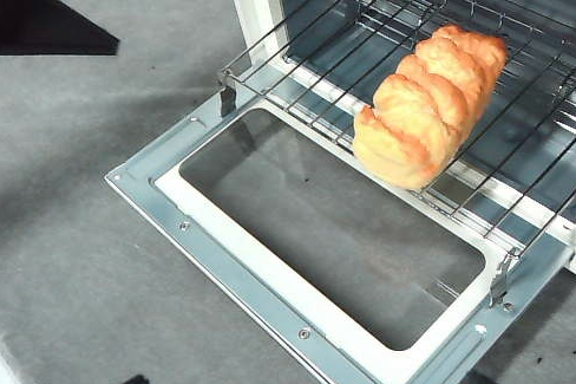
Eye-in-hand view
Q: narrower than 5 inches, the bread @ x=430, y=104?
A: Yep.
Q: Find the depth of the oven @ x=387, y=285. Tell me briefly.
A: Depth: 14.8 inches.
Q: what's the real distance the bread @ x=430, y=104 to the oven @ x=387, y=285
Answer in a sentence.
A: I'd say 5.2 inches.
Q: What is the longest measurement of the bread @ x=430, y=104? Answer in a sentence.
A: It comes to about 4.1 inches.
